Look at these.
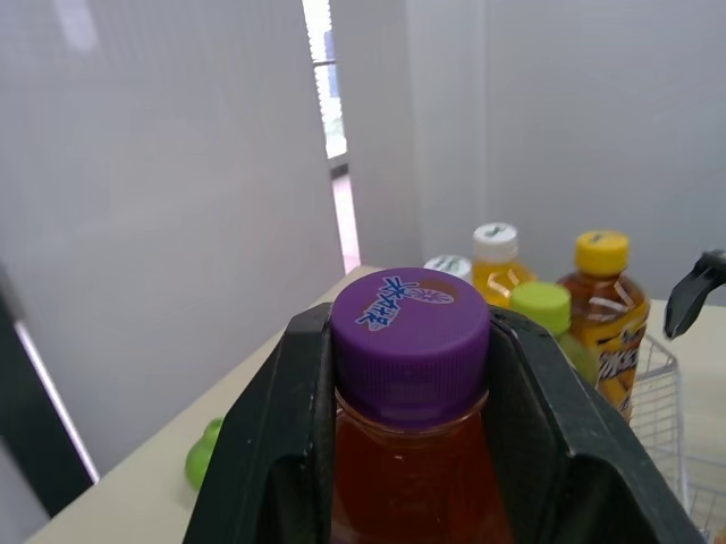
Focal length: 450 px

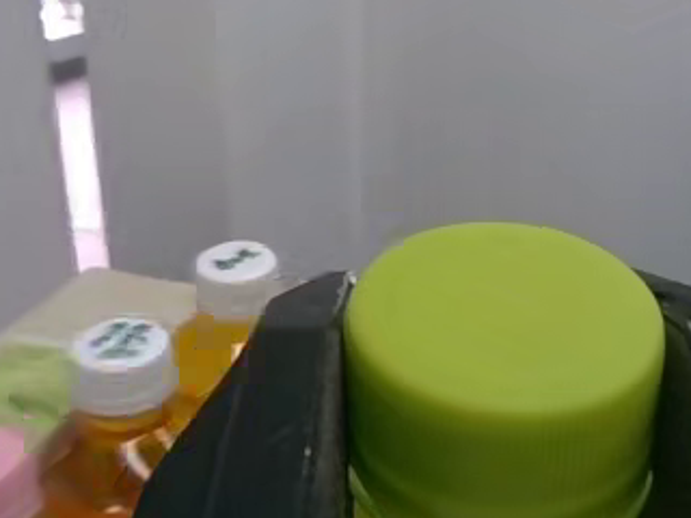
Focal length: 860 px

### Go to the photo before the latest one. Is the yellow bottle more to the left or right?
right

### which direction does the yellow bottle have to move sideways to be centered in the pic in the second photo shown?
right

